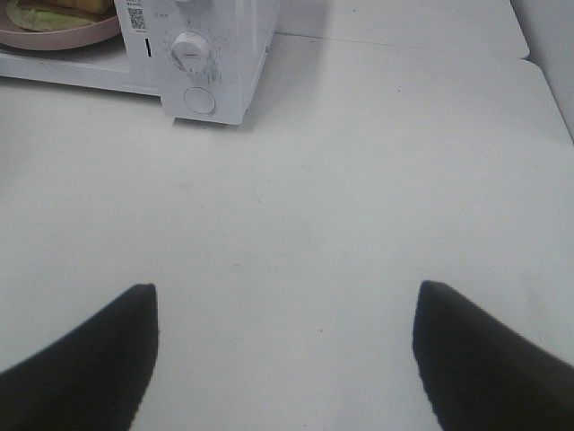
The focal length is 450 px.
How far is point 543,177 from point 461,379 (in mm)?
487

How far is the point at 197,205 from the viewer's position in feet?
1.510

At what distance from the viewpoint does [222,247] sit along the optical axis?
42.7 centimetres

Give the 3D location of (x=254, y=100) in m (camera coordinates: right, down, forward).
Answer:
(-0.042, -0.127, 0.580)

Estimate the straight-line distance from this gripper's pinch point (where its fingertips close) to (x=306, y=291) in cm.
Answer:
28.4

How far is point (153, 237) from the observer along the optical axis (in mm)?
432

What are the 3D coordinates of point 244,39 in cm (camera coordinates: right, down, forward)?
(-4.5, -16.6, 47.1)

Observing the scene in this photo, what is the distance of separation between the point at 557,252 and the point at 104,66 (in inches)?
20.88

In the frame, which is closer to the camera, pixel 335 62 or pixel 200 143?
pixel 200 143

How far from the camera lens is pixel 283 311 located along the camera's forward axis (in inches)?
15.20

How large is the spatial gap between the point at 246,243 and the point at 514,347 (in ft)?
1.168

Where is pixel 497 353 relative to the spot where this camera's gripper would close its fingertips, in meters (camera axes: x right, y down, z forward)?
(0.038, -0.003, -0.038)

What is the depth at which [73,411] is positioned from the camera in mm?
74

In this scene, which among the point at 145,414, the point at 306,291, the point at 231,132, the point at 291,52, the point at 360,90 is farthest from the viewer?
the point at 291,52

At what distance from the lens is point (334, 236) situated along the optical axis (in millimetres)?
440

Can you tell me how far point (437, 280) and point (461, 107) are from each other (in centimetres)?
27.5

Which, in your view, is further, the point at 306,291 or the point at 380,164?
the point at 380,164

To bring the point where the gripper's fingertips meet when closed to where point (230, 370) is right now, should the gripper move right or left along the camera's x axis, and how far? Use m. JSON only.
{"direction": "left", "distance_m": 0.044}

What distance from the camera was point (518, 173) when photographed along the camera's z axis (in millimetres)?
511

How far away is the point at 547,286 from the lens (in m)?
0.414

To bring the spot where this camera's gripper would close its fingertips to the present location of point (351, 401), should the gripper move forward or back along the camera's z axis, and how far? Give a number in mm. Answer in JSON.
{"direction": "forward", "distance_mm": 220}

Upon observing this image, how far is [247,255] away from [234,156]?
0.446 feet

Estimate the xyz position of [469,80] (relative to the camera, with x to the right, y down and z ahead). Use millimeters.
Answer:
(253, -164, 626)

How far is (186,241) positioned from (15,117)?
0.288 meters

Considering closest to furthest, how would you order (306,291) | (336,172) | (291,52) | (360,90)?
(306,291), (336,172), (360,90), (291,52)

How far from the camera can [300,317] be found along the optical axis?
1.256 ft
